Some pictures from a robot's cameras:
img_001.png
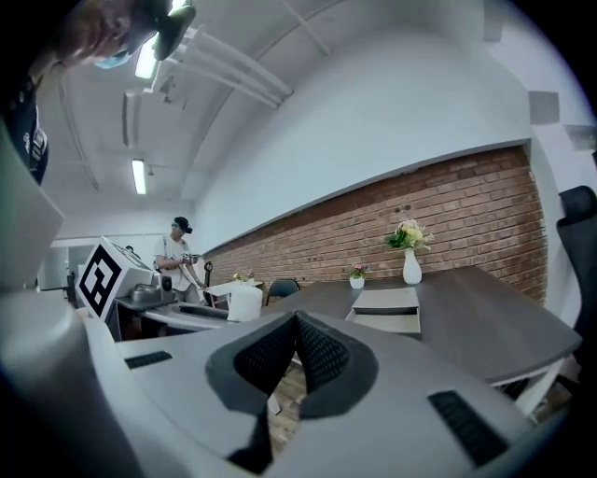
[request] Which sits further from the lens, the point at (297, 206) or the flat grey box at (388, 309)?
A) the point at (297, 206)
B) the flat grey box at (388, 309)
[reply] A)
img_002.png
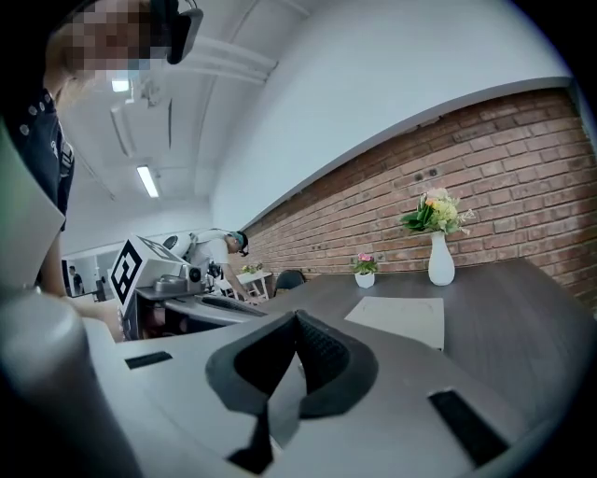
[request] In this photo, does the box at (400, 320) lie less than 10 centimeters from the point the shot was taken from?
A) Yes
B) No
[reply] B)
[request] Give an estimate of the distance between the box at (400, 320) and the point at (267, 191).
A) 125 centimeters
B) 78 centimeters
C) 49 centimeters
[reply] A)
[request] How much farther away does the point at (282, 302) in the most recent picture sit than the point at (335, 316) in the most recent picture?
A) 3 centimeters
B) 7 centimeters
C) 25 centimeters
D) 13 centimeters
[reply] C)
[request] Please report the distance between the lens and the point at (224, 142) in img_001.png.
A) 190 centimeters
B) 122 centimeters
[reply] A)
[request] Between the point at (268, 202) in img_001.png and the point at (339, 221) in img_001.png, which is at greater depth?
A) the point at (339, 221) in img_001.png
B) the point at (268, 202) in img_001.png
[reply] B)
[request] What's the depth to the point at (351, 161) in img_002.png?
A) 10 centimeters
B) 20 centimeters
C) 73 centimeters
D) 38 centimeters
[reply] C)
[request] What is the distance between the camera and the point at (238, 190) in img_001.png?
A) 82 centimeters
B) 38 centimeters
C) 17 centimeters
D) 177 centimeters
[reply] D)
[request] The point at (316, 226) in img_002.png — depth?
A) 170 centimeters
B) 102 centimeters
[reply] B)
